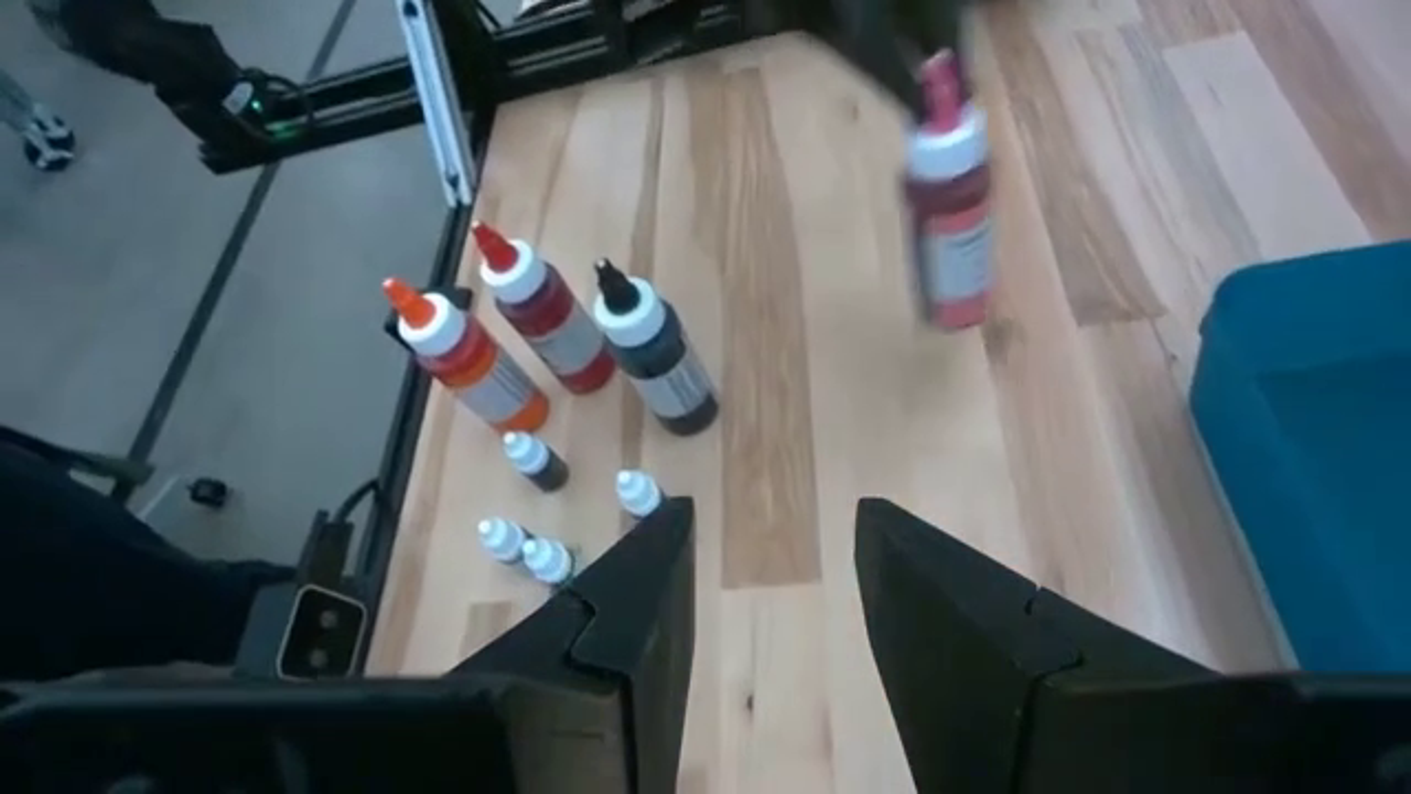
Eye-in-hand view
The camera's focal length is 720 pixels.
the orange bottle @ (464, 356) aperture needed ... 32mm
width across the red squeeze bottle @ (949, 146) ... 29mm
camera range to the orange bottle @ (464, 356) ... 342mm
point-to-point distance the red squeeze bottle @ (949, 146)–the orange bottle @ (464, 356) ... 231mm
distance from camera to the red squeeze bottle @ (949, 146) ... 246mm
